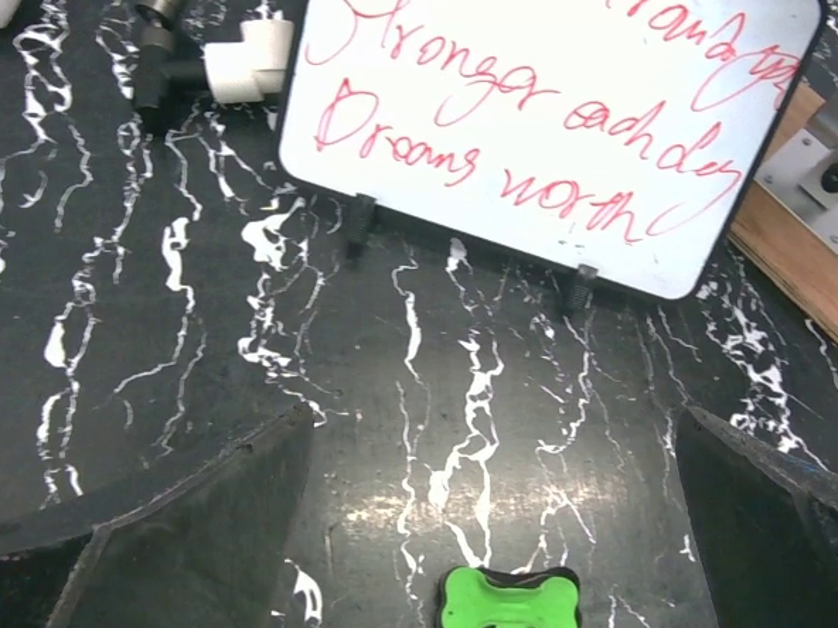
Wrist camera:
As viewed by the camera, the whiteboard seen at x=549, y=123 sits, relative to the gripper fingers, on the right.
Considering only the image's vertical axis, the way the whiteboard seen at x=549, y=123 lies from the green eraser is up.
